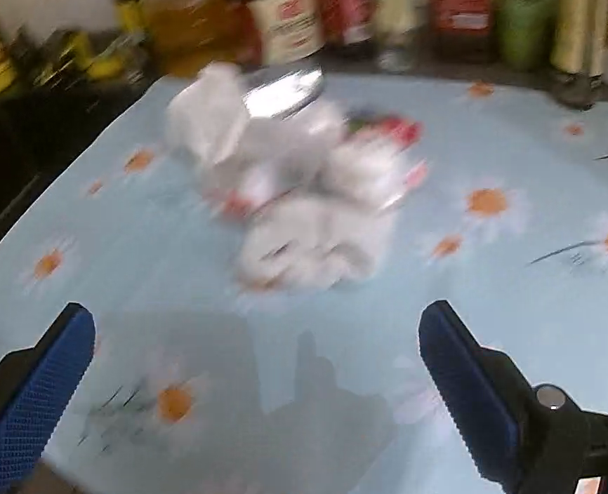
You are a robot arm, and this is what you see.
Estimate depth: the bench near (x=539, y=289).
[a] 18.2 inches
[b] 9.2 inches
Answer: [b]
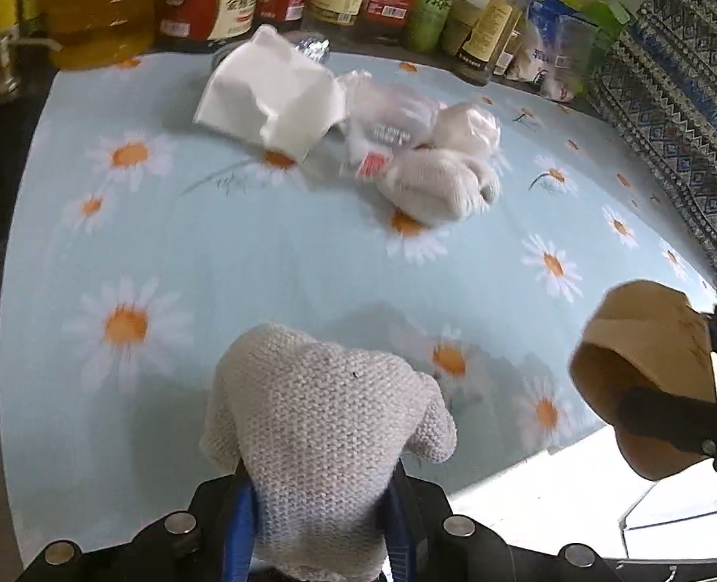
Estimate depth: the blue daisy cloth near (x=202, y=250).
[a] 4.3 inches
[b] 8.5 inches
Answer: [b]
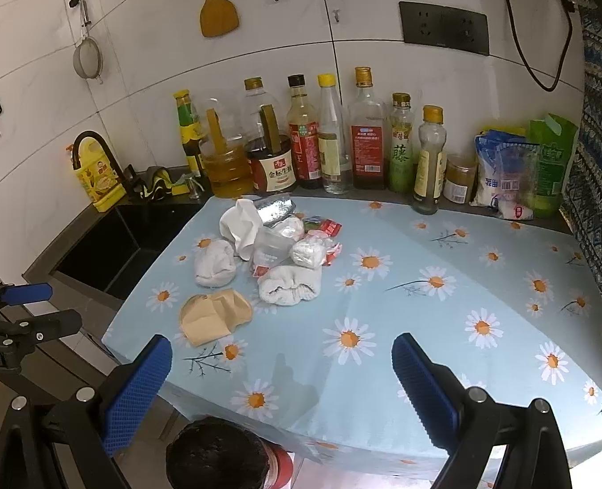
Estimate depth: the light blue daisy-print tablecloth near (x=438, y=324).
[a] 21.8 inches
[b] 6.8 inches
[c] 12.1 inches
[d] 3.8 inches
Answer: [c]
